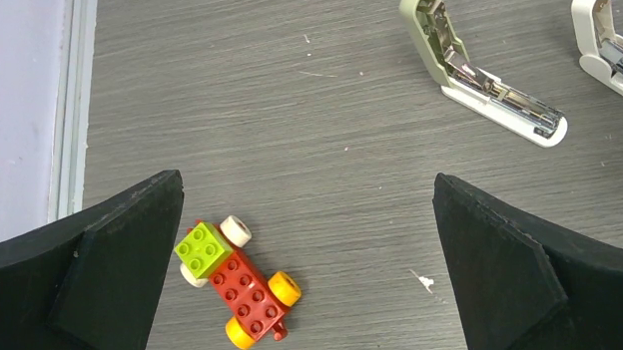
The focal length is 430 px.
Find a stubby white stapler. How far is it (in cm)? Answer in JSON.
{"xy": [477, 89], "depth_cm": 34.4}
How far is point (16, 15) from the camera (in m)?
0.490
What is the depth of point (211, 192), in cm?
40.1
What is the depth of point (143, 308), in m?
0.115
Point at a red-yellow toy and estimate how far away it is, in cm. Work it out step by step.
Position in the image: (260, 300)
Endpoints: (197, 221), (282, 337)
Size in pixels = sqrt((282 - 197)**2 + (337 - 221)**2) = 144 px
True size ~ 11.1 cm
Depth = focal length * true size / size in pixels = 430 * 11.1 / 144 = 33.1 cm
